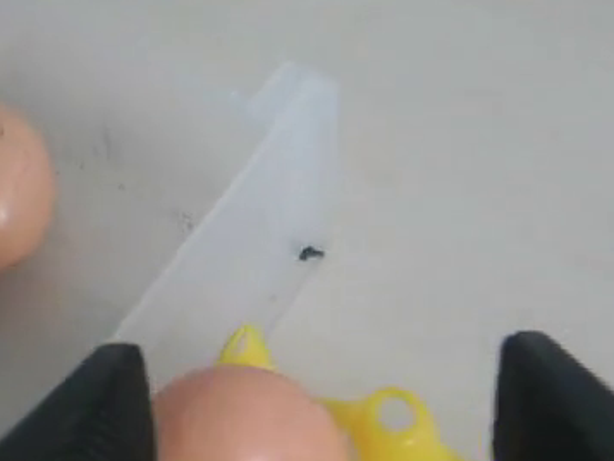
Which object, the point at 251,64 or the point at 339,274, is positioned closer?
the point at 339,274

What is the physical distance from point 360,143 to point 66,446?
0.24 metres

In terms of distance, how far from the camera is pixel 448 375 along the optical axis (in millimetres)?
264

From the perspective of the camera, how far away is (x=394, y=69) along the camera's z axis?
1.116 ft

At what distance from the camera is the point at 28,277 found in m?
0.28

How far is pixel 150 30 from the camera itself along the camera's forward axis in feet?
1.15

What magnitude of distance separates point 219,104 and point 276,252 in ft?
0.25

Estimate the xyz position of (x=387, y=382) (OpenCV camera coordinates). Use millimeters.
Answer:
(25, 46, 262)

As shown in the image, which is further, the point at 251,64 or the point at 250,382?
the point at 251,64

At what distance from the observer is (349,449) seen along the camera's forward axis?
8.57 inches

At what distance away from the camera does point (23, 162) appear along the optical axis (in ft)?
0.82

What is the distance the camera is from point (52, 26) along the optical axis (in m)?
0.34

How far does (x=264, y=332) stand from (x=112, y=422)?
17.2cm

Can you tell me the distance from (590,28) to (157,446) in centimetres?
30.9

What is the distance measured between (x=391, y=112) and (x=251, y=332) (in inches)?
4.95

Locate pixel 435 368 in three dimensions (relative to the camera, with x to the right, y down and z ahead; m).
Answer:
(0.040, 0.042, 0.265)

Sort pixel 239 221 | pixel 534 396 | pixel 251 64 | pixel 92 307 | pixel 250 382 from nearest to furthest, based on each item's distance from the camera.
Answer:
1. pixel 534 396
2. pixel 250 382
3. pixel 239 221
4. pixel 92 307
5. pixel 251 64

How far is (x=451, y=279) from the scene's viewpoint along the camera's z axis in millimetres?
284

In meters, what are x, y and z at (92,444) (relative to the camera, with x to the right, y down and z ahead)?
(-0.022, 0.022, 0.091)

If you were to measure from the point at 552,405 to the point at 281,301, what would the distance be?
0.18 m

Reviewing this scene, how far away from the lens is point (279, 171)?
249mm

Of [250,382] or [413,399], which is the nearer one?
[250,382]

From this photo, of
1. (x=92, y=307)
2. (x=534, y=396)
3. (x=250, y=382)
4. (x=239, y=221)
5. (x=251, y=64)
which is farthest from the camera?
(x=251, y=64)
